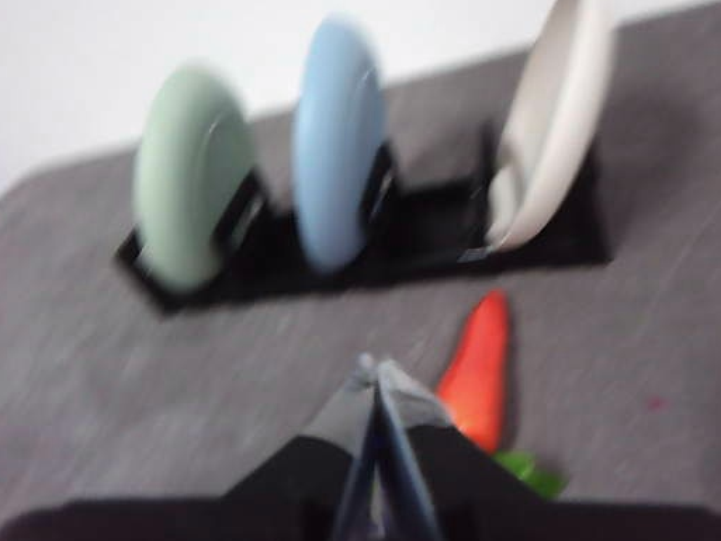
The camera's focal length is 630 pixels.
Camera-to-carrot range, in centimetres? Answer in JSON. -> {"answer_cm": 38.1}
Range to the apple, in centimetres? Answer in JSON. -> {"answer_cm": null}
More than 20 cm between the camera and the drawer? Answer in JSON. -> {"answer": null}
